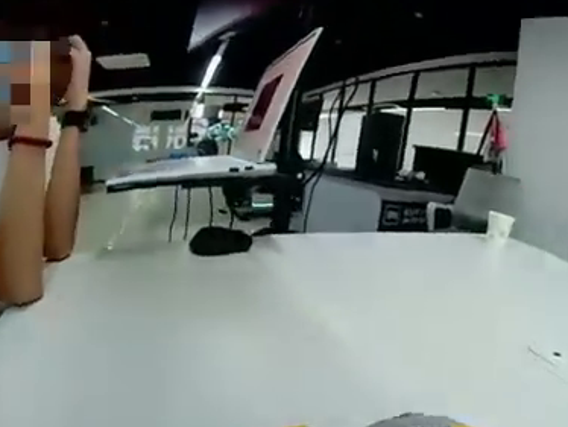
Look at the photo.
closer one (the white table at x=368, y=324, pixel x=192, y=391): Pixel x=192, y=391.
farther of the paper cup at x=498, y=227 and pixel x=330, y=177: Pixel x=330, y=177.
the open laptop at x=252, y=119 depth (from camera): 0.666 m.
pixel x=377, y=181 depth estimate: 2.364 m.
